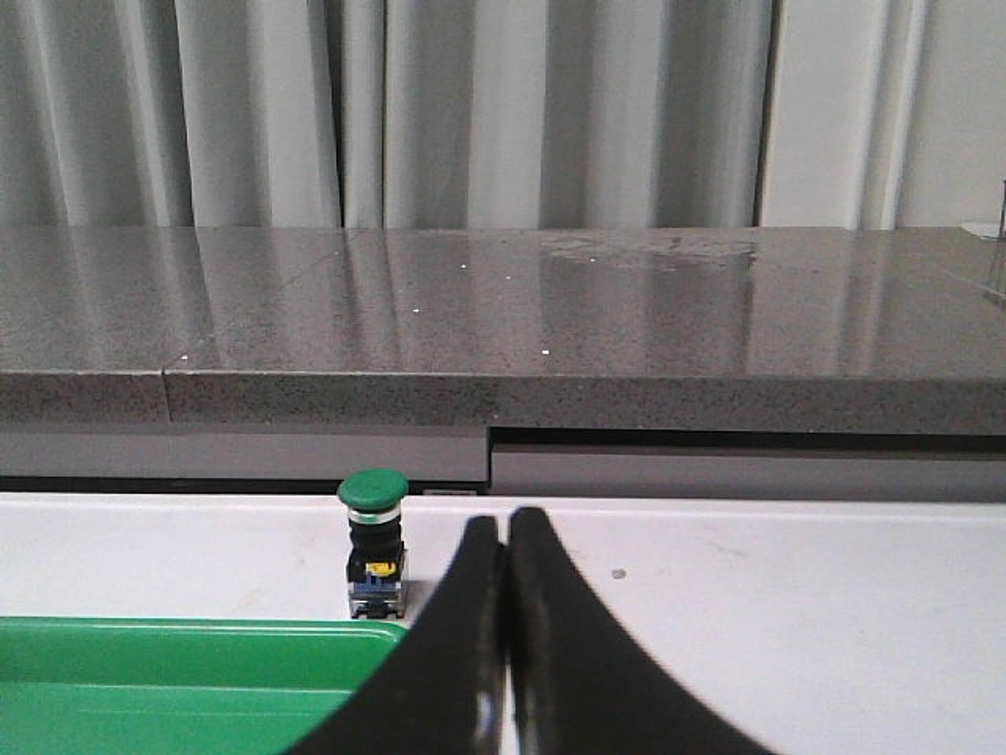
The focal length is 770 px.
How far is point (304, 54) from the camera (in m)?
1.048
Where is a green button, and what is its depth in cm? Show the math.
Location: (371, 488)
Edges: (338, 489), (406, 489)
Span in the image = 406 − 338 = 68 px
Actual span ≈ 3.7 cm
Distance from the camera = focal length × actual span ÷ span in the image = 770 × 3.7 ÷ 68 = 41.9 cm
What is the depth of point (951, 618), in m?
0.437
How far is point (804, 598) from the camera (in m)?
0.455
